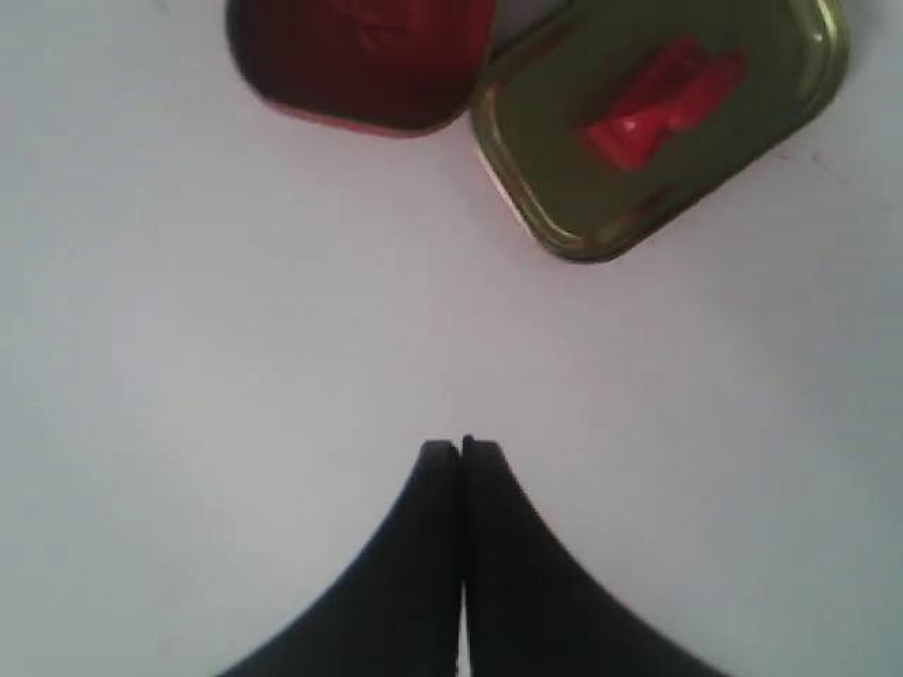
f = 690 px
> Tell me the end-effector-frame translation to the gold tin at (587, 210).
You'd move 1.9 inches to the right, 0.6 inches up and 5.9 inches forward.
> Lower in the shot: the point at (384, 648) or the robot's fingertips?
In the shot, the point at (384, 648) appears lower than the robot's fingertips.
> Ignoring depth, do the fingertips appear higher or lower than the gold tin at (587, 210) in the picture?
The fingertips are lower in the picture.
